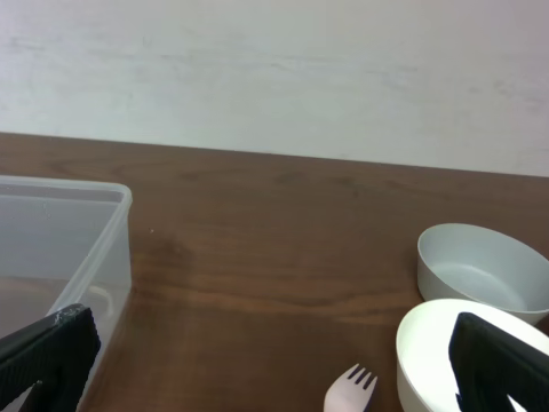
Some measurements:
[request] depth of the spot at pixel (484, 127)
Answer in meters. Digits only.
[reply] 0.563
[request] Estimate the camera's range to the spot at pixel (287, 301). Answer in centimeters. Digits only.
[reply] 33.9
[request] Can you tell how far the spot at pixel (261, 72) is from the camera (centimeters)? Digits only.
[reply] 53.2
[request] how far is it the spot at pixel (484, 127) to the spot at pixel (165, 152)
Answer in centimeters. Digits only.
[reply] 49.3
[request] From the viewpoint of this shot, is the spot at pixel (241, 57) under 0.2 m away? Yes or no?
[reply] No.
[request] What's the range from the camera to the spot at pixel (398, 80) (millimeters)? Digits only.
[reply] 531
